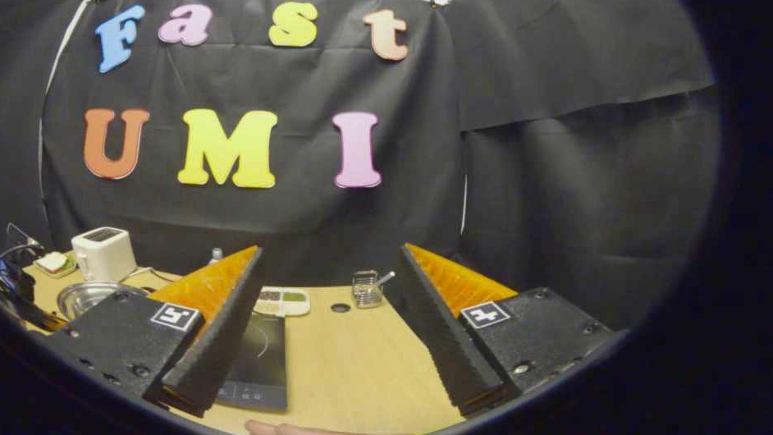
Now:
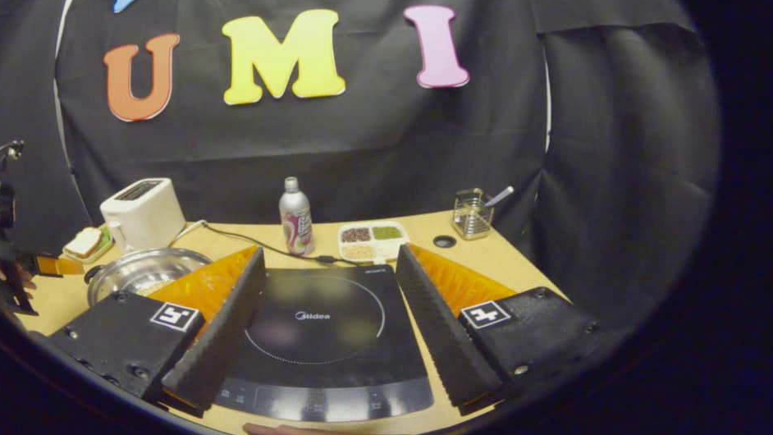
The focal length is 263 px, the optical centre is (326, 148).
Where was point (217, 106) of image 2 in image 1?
[172, 181]
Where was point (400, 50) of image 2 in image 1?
[325, 153]
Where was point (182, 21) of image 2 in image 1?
[153, 100]
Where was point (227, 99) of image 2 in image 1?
[180, 178]
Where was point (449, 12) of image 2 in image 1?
[373, 119]
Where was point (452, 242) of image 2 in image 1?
[347, 309]
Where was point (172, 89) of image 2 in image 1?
[138, 159]
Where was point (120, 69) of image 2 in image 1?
[97, 129]
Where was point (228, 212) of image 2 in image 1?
[170, 265]
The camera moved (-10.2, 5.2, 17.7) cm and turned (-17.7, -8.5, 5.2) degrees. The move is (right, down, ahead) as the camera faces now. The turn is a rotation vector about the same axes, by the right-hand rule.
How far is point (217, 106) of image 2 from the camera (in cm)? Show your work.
Match in image 1: (172, 181)
Lens distortion: too large to triangulate
Depth by eye ~ 74.3 cm
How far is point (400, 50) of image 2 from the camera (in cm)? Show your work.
Match in image 1: (325, 153)
Lens distortion: too large to triangulate
Depth by eye ~ 71.9 cm
